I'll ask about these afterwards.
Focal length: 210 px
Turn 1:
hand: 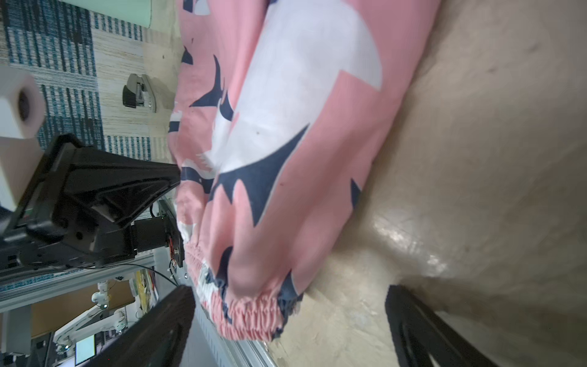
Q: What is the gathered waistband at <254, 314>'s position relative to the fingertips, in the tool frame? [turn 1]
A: left by 18 mm, then down by 10 mm, then back by 0 mm
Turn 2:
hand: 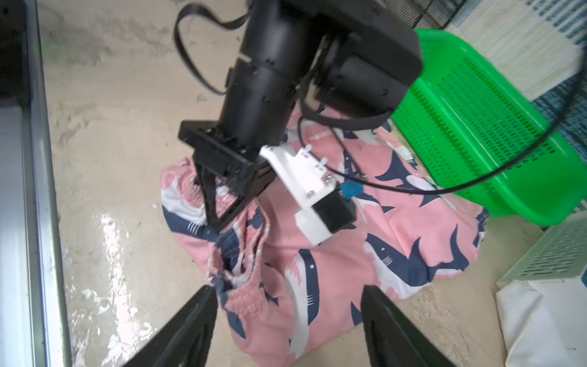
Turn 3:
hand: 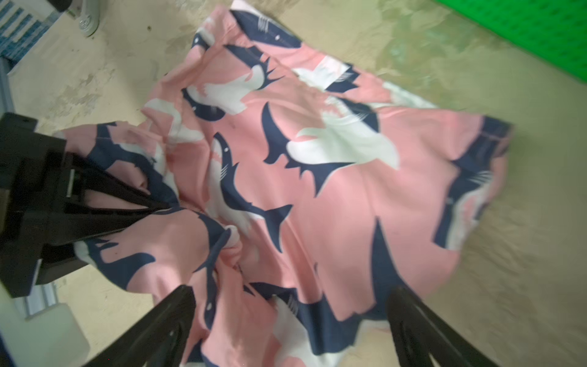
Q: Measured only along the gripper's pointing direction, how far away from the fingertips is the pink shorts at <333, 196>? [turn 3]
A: 85 mm
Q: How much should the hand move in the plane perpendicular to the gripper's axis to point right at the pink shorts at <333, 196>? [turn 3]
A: right by 34 mm, then up by 2 mm
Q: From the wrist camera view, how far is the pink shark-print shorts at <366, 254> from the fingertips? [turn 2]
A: 192 mm
